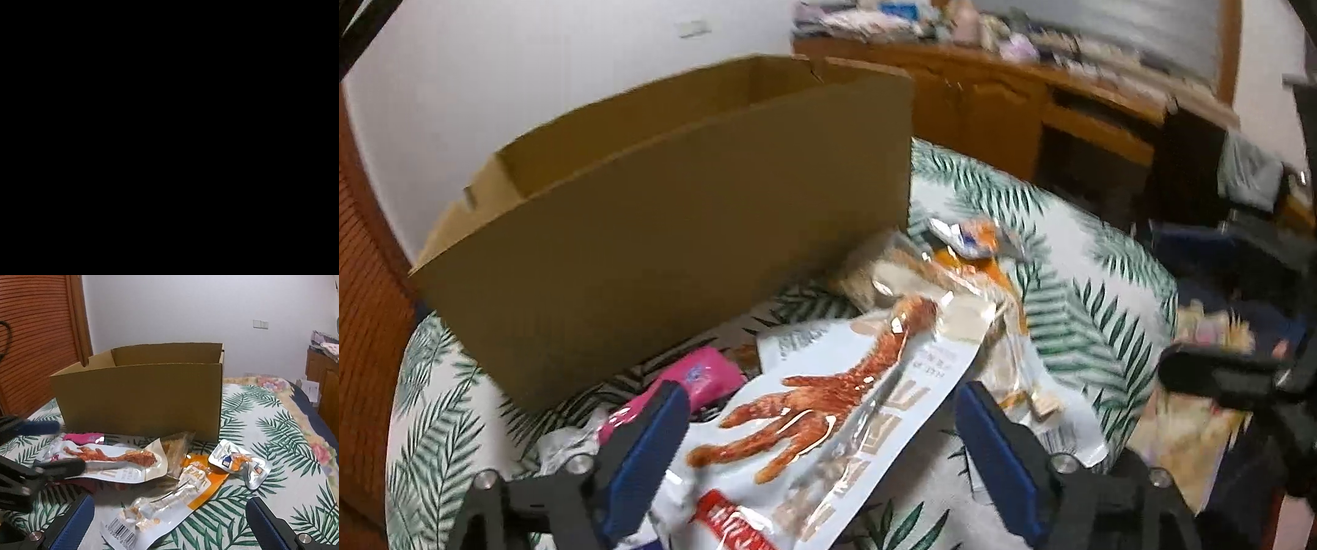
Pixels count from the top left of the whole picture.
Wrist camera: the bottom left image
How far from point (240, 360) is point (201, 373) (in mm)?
1992

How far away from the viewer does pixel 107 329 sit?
2101 millimetres

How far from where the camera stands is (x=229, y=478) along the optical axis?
22.2 centimetres

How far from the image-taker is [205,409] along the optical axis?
26.4cm

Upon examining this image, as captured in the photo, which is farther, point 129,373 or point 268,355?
point 268,355

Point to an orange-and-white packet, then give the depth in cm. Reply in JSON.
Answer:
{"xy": [169, 500], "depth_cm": 18.1}

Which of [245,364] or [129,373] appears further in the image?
[245,364]

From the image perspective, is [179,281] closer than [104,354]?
No

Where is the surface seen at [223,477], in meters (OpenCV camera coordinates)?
(0.066, 0.077, 0.215)

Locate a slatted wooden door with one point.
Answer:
[18, 313]

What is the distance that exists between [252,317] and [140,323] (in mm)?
1219

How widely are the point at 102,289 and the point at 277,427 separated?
2378 millimetres

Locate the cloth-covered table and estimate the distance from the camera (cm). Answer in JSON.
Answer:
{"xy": [237, 547], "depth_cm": 13.7}

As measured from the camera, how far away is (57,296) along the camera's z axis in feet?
3.03

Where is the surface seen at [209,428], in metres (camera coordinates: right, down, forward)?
(0.058, 0.023, 0.278)

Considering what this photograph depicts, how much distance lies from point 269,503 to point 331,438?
0.80 m

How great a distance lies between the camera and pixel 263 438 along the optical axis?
290 mm

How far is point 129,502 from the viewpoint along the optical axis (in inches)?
7.87

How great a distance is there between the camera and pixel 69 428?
36.5 centimetres

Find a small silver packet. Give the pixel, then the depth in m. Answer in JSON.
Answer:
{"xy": [241, 462], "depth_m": 0.224}

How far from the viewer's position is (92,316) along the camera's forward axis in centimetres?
204.4
